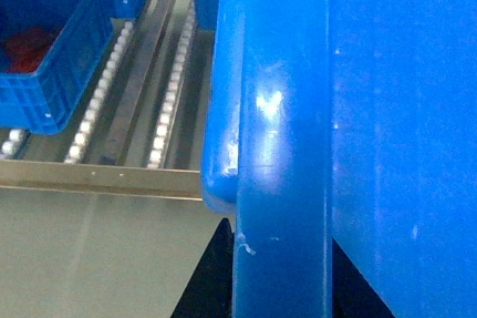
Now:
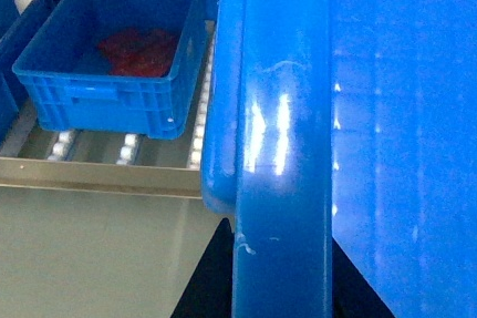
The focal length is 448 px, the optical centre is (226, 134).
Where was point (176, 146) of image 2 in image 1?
[58, 141]
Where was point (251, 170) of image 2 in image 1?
moved
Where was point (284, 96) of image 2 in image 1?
moved
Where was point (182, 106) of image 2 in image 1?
[63, 102]
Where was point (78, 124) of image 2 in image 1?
out of view
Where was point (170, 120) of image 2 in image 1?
[48, 115]
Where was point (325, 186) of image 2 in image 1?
on the gripper
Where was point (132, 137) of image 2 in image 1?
[16, 133]
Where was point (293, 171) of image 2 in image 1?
moved
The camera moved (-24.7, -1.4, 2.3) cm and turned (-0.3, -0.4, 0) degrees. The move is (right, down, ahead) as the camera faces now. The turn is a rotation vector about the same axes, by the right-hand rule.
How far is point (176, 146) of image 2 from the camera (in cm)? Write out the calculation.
Match in image 1: (58, 141)
Lens distortion: small
Corrected for the turn = (58, 141) rotated by (0.3, 0.4, 0) degrees = (62, 139)
Parallax in x = 62 - 176 = -114 px
Pixels from centre = 62 - 226 = -164 px
Depth = (focal length * move right - pixels from centre * move ahead) / parallax = (448 * (-24.7) - (-164) * 2.3) / (-114) = (-11065.6 - (-377.2)) / (-114) = -10688.4 / (-114) = 93.8 cm
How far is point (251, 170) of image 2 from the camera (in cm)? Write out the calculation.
Match in image 1: it moved, so can't triangulate
Depth ~ 7.0 cm
